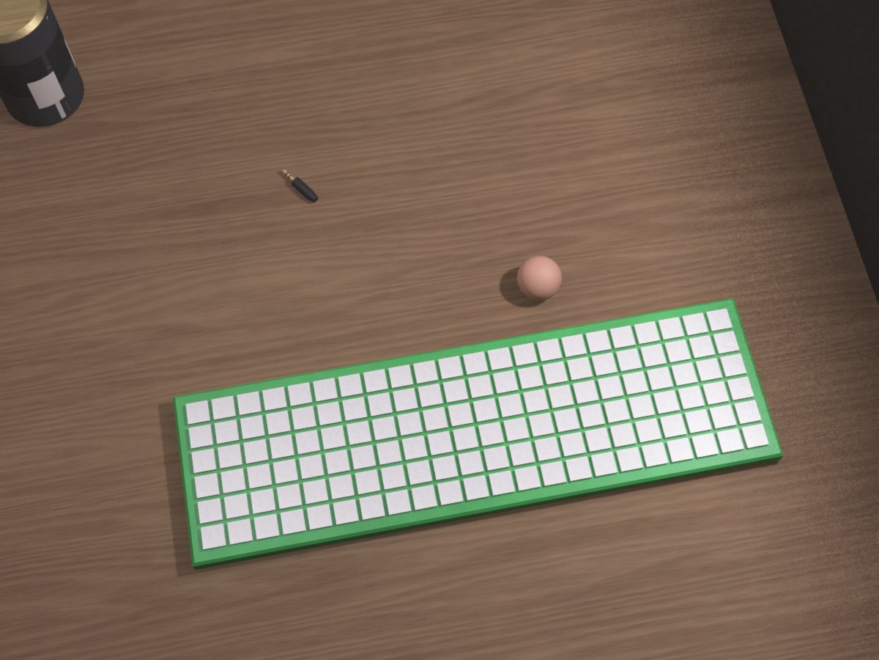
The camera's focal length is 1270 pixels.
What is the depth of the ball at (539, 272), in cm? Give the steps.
Actual size ≈ 3.4 cm
Edges: (539, 256), (539, 300)
Size in the image = 300 - 256 = 44 px
Distance = focal length * actual size / size in the image = 1270 * 3.4 / 44 = 98.1 cm
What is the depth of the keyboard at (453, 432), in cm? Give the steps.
Actual size ≈ 43.2 cm
Edges: (183, 483), (757, 375)
Size in the image = sqrt((757 - 183)^2 + (483 - 375)^2) = 584 px
Distance = focal length * actual size / size in the image = 1270 * 43.2 / 584 = 93.9 cm
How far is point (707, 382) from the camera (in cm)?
95.4
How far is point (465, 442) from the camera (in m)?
0.931
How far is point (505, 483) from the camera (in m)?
0.919
